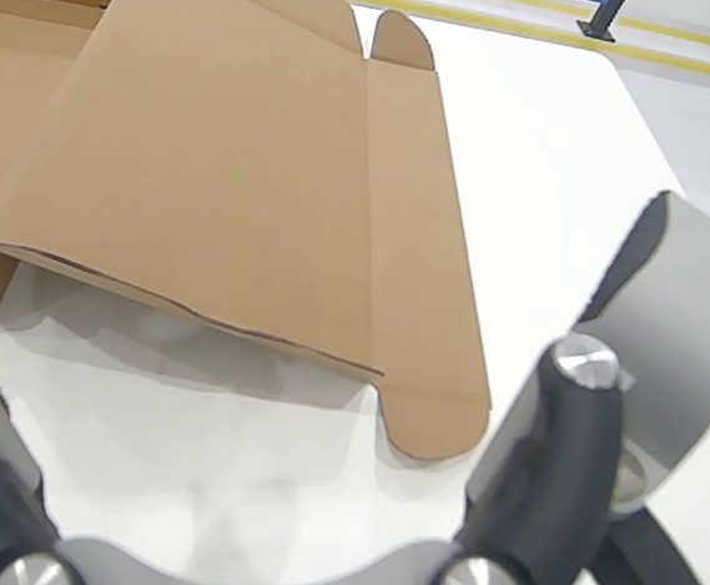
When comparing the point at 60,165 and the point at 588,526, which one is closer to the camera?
the point at 588,526

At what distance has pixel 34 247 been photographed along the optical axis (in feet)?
0.78

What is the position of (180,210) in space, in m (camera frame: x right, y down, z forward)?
(-0.088, -0.041, 0.295)

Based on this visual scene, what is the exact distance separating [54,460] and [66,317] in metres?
0.07

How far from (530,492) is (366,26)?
0.52m

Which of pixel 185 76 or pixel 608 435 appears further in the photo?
pixel 185 76

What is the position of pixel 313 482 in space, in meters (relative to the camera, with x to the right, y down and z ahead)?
(-0.019, 0.088, 0.292)

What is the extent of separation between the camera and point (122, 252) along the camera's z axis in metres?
0.26

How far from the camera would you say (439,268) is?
38.3 centimetres

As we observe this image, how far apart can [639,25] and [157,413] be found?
114.09 inches

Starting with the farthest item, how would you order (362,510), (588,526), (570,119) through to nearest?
(570,119) → (362,510) → (588,526)

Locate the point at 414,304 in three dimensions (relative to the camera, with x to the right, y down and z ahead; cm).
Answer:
(3.5, 0.7, 36.0)

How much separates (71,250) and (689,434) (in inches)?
9.23

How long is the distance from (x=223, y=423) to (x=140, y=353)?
5.6 centimetres

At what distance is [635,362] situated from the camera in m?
0.09

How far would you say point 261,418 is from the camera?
302 mm

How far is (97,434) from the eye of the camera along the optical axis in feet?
0.90

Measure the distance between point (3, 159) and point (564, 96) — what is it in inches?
18.52

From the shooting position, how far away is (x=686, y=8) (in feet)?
7.96

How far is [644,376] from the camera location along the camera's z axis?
91 mm

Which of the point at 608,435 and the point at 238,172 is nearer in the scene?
the point at 608,435

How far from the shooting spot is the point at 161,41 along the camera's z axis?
36.2cm

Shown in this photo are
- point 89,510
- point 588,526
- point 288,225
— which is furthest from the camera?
point 288,225
